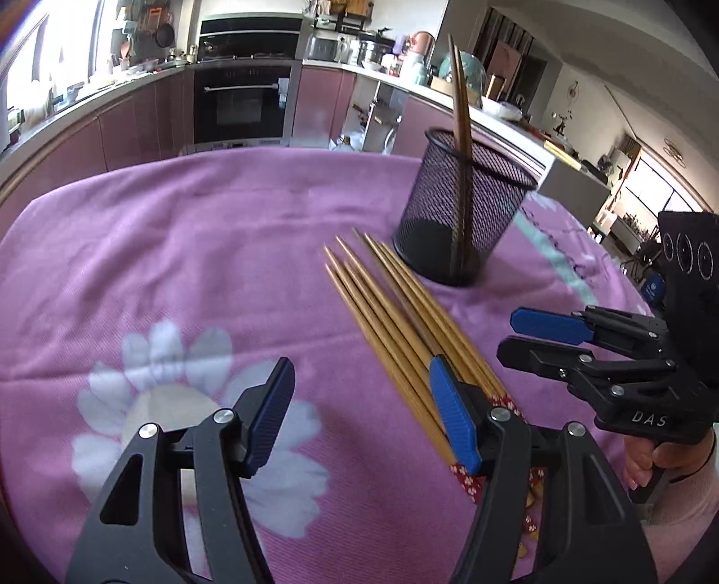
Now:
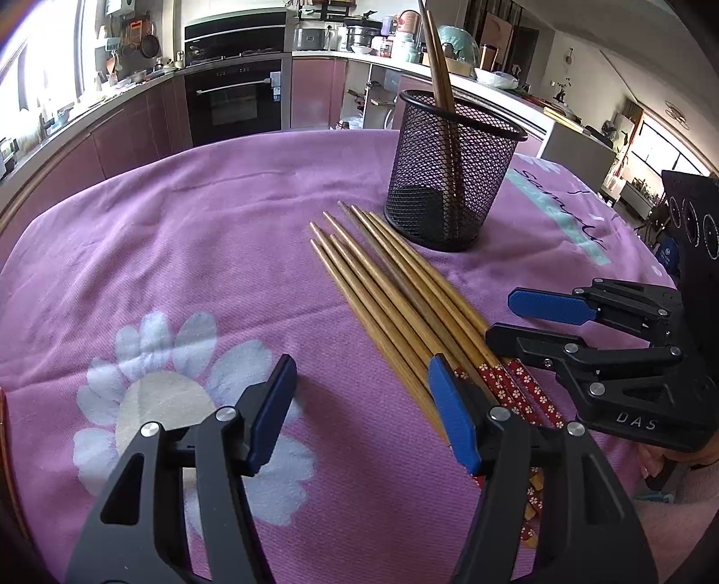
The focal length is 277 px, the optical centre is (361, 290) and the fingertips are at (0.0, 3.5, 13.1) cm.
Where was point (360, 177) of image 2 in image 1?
[372, 203]
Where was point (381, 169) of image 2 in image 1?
[393, 198]
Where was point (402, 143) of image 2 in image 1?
[419, 179]
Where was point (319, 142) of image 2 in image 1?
[333, 163]
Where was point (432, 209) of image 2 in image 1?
[440, 244]
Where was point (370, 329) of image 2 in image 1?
[382, 356]
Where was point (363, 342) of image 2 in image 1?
[375, 369]
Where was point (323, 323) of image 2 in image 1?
[338, 349]
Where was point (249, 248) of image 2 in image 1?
[264, 267]
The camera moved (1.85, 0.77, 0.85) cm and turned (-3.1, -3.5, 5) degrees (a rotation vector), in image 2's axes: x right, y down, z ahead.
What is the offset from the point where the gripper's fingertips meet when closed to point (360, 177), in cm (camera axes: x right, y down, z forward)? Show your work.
In image 1: (372, 203)
Lens distortion: small
Without the rotation = (372, 203) rotated by (3.1, 3.5, -5) degrees = (381, 185)
Parallax in x = 381 - 360 = 21 px
Pixels from centre = 381 - 361 = 20 px
Depth = (focal length * move right - pixels from centre * move ahead) / parallax = (277 * 1.85 - 20 * 0.85) / 21 = (512.45 - 17) / 21 = 495.45 / 21 = 23.6 cm
Right of the camera ≈ -0.1 cm
Down from the camera ≈ -10.2 cm
Offset = (right, down, depth) - fingertips = (-0.1, -10.2, 23.6) - (0.0, 3.5, 13.1) = (-0.1, -13.7, 10.5) cm
Between the fingers? no
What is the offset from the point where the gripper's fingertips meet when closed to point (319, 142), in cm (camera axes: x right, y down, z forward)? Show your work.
In image 1: (333, 163)
Lens distortion: too large to triangulate
Depth ≈ 27.2 cm
Right of the camera ≈ -4.6 cm
Down from the camera ≈ -16.3 cm
Offset = (right, down, depth) - fingertips = (-4.6, -16.3, 27.2) - (0.0, 3.5, 13.1) = (-4.6, -19.8, 14.1) cm
Between the fingers? no
